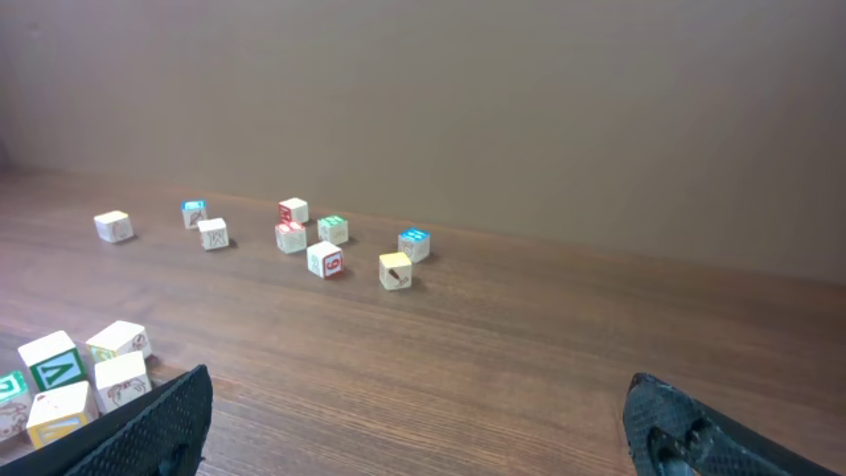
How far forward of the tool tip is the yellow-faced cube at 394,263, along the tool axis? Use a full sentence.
The gripper's remaining advance to be level with the yellow-faced cube at 394,263 is 0.348 metres.
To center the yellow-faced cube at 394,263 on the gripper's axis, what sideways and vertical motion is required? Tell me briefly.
The gripper should go 0.030 metres left and 0.154 metres down.
